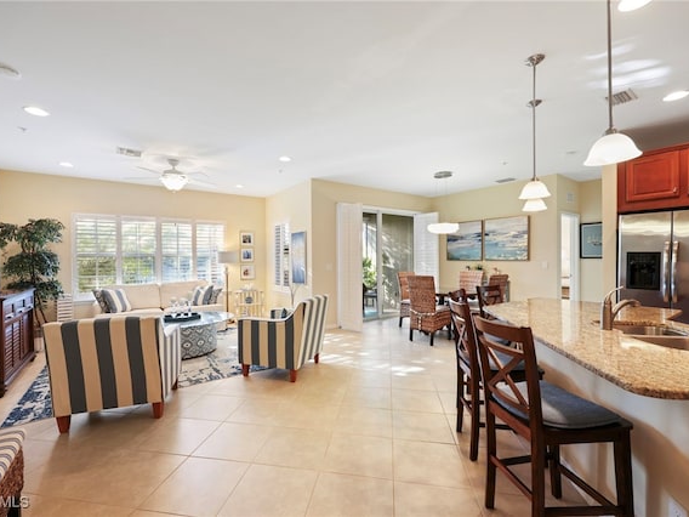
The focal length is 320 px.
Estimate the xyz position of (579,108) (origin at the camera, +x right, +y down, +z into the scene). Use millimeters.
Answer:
(2251, -1442, 3139)

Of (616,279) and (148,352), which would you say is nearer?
(148,352)

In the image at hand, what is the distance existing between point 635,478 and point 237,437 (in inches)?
90.7

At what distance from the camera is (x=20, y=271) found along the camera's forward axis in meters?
4.41

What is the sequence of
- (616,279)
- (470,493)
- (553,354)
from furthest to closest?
(616,279) → (553,354) → (470,493)

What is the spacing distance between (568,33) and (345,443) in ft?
10.2

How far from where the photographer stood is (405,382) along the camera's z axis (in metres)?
3.40

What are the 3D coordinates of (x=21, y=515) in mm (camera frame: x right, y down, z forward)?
(-1680, 1331, 1586)

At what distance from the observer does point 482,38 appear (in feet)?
6.85

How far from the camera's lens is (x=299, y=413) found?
2.73 m

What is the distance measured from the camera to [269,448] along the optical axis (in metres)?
2.22

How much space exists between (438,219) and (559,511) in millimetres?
6441

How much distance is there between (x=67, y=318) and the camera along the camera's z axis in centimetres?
496

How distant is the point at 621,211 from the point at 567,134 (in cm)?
109

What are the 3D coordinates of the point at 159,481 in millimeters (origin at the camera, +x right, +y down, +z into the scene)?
(-1127, 1351, 1887)

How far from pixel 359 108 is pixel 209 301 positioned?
435cm

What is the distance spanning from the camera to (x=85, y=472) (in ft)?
6.38

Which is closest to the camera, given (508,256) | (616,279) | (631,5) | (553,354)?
(631,5)

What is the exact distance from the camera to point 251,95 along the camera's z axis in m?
2.73

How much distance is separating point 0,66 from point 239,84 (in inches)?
65.7

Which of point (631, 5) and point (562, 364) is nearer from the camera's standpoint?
point (631, 5)

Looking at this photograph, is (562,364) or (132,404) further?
(132,404)

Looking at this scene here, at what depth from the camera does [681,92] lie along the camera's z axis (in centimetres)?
292
